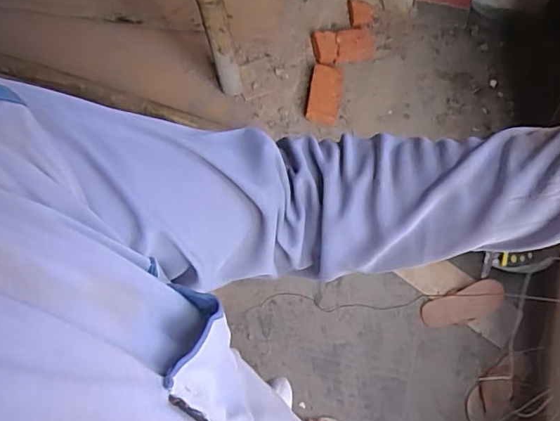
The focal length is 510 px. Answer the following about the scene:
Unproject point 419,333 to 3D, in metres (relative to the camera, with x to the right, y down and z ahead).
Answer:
(0.384, 0.337, 1.336)

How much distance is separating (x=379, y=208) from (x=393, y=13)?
68.89 inches

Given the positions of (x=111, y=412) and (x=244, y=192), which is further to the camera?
(x=244, y=192)

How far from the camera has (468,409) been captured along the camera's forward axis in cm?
121.8

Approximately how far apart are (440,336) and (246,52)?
1.109 metres

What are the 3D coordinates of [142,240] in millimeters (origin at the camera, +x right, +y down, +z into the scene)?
(-66, 15, 261)

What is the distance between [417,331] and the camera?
1.338m

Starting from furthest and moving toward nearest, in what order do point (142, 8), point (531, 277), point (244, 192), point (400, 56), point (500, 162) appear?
point (142, 8) > point (400, 56) > point (531, 277) > point (244, 192) > point (500, 162)

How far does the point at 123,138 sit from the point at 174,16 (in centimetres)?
173.9

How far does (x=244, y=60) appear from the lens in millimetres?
1756

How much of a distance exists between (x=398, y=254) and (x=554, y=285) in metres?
1.097

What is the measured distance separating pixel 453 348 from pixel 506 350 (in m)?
0.134

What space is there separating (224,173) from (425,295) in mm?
1182

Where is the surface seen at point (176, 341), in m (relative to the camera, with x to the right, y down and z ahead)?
(-0.050, 0.066, 0.261)

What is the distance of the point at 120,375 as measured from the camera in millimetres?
215

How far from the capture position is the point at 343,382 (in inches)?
51.54

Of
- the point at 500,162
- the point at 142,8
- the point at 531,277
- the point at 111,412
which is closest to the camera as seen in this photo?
the point at 111,412

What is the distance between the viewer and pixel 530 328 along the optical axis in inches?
47.98

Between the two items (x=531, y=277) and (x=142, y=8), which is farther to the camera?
(x=142, y=8)

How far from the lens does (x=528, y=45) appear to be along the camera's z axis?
1.678 metres

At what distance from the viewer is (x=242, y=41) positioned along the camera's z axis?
5.748 feet

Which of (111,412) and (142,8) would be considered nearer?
(111,412)

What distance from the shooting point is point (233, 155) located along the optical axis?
0.313 metres
